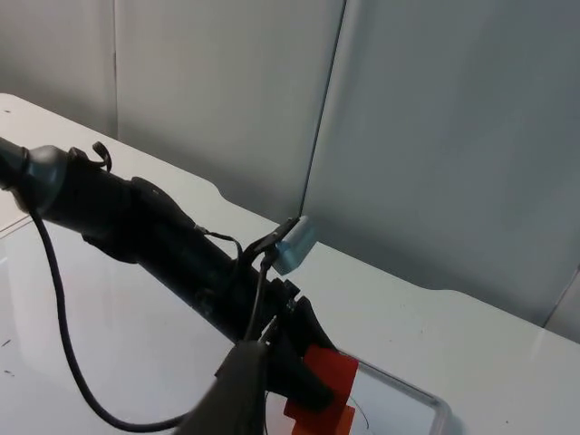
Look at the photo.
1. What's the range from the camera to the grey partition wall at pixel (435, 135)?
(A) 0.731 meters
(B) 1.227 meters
A
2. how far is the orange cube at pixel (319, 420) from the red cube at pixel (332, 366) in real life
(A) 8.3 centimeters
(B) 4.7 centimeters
B
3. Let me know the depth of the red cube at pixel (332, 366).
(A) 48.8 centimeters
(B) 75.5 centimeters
A
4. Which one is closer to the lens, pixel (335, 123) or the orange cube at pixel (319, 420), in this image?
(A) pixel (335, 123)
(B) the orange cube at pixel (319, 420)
B
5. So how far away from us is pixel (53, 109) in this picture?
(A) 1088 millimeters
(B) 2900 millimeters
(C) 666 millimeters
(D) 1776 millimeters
A
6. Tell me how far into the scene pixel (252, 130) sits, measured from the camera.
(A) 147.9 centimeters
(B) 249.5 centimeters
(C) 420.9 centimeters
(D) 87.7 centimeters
D
